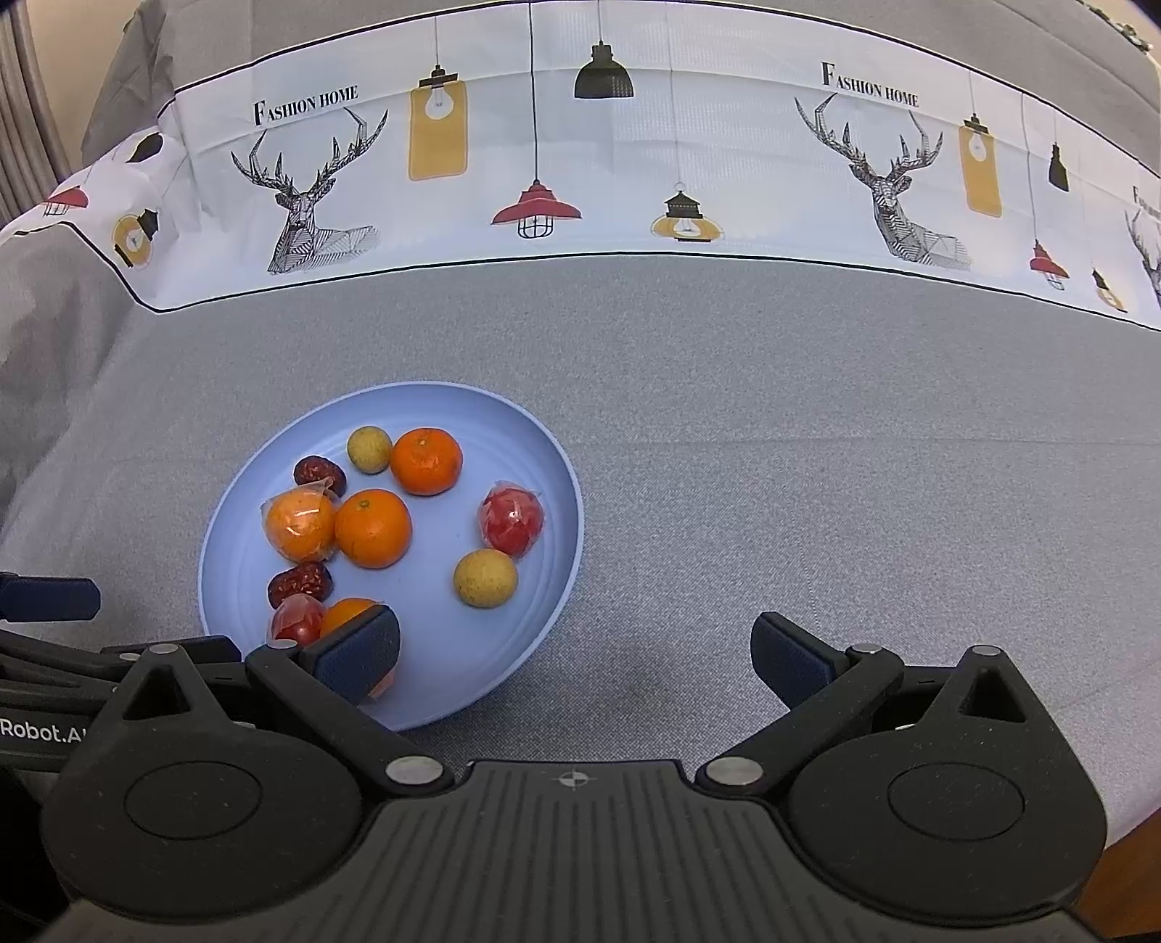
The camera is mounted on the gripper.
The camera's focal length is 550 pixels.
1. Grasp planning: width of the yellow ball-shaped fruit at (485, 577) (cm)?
About 2.9 cm.
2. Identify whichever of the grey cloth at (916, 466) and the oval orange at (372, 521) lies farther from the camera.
The grey cloth.
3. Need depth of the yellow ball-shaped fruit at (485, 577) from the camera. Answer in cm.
About 23.4 cm.
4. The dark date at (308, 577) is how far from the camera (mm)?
About 236 mm.
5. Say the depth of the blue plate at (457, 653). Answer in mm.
About 229 mm.
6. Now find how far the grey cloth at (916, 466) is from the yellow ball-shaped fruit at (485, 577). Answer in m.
About 0.258 m.
